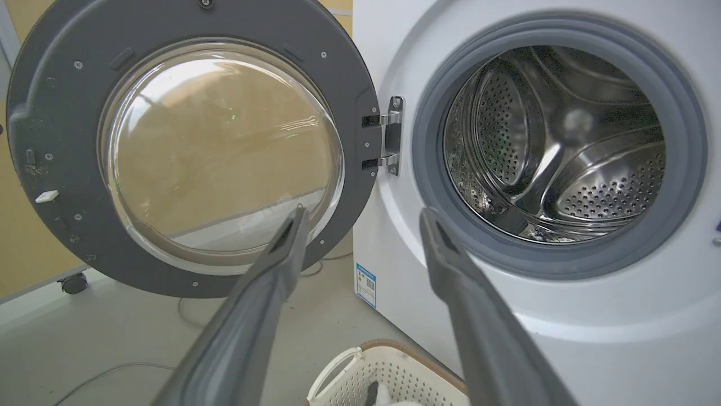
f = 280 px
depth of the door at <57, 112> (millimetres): 269
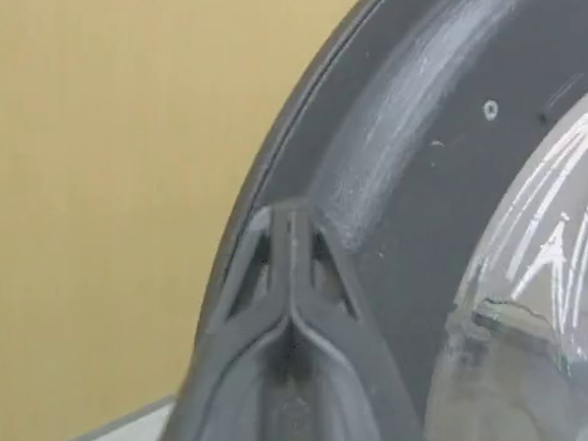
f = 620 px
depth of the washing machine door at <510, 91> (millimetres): 224
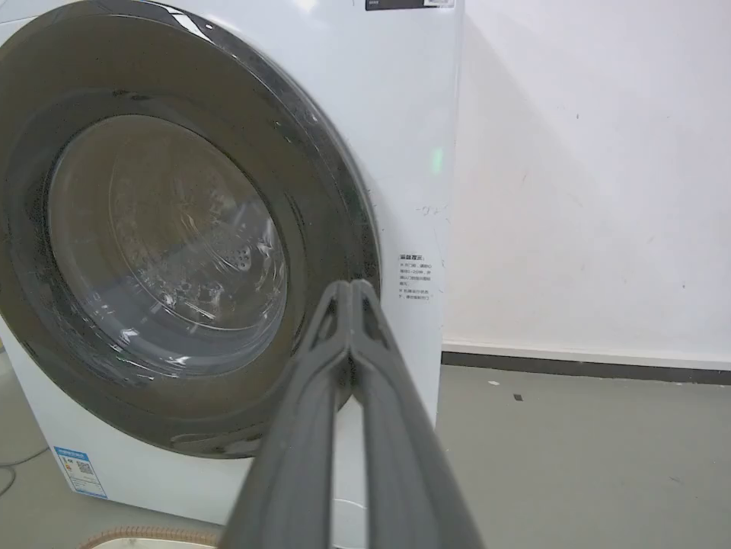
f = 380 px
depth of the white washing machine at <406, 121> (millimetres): 308
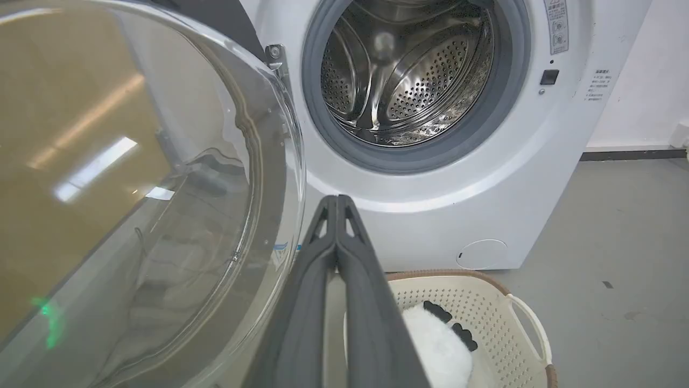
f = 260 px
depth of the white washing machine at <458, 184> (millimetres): 503
